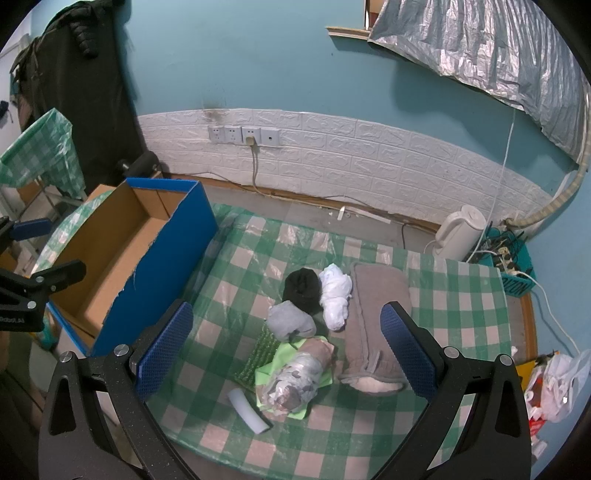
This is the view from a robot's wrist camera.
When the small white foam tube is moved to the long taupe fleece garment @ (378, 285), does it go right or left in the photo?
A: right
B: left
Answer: A: right
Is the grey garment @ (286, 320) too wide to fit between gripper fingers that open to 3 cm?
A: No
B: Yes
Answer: B: Yes
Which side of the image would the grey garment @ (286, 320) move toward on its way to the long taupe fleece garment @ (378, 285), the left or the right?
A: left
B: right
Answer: B: right
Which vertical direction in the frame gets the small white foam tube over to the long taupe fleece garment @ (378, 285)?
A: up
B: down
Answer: A: up
